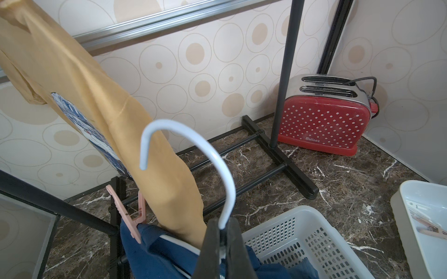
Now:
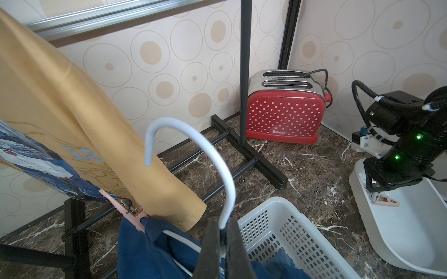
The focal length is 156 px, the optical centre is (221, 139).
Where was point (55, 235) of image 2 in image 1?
[103, 206]
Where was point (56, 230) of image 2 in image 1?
[103, 202]
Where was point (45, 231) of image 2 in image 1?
[95, 201]
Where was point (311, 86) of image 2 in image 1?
[356, 95]
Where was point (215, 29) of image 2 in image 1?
[256, 32]
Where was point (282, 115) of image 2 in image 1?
[319, 123]
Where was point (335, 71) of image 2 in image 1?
[386, 80]
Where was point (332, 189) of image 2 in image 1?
[369, 207]
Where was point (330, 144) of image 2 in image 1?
[371, 159]
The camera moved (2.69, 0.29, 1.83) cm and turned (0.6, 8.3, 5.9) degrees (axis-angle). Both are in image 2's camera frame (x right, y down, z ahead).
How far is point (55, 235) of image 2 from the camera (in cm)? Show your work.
Same point in image 1: (103, 206)
Lens distortion: small, but non-square pixels can throw off triangulation
Depth ≈ 46.1 cm
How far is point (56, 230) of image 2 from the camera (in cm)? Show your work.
Same point in image 1: (103, 202)
Lens distortion: small, but non-square pixels can throw off triangulation
Depth ≈ 47.0 cm
